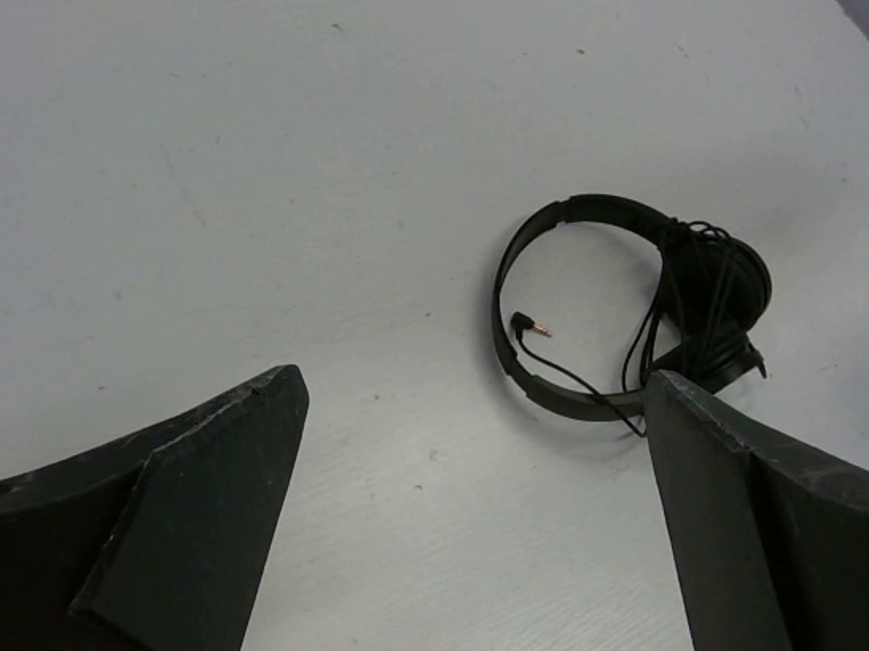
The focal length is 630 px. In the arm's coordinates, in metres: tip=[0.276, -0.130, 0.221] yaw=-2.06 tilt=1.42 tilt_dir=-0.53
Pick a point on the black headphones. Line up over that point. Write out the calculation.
Black headphones: pixel (713, 292)
Going straight down, the gripper lands at: (366, 538)
Gap right in the picture: about 0.193 m
Gap up in the picture: about 0.152 m
Picture right, in the arm's axes = (cos(yaw), sin(yaw)) = (cos(-2.06), sin(-2.06)) = (-0.470, -0.883)
Picture up, in the arm's axes = (-sin(yaw), cos(yaw)) = (0.883, -0.470)
Move = gap right * picture right + gap up * picture up = 0.193 * (-0.470, -0.883) + 0.152 * (0.883, -0.470) = (0.044, -0.242) m
Target = tip + move = (0.276, -0.130) + (0.044, -0.242) = (0.320, -0.372) m
Distance to move = sqrt(0.044^2 + (-0.242)^2) = 0.246 m
Already lined up (within 0.02 m)? 0.246 >= 0.02, so no
